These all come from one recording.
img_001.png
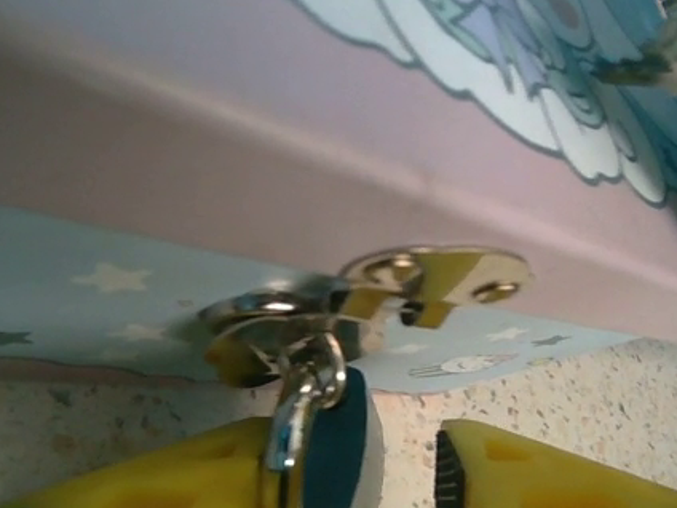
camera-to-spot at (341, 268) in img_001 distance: 54 millimetres
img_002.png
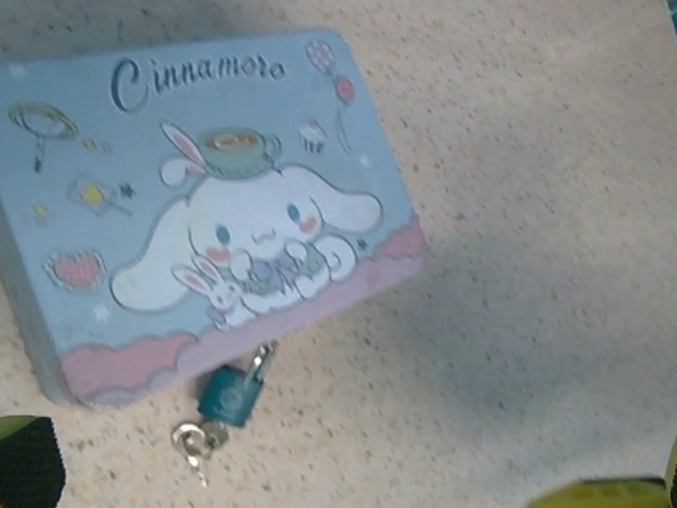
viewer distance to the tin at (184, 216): 243 millimetres
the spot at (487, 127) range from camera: 469 millimetres
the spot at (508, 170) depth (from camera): 470 millimetres
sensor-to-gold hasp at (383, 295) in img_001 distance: 61 millimetres
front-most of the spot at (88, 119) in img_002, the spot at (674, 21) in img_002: the spot at (88, 119) in img_002
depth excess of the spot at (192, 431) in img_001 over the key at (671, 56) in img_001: 44 millimetres
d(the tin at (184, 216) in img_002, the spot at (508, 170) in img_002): 301 millimetres
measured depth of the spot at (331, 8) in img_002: 410 millimetres
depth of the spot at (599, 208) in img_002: 523 millimetres
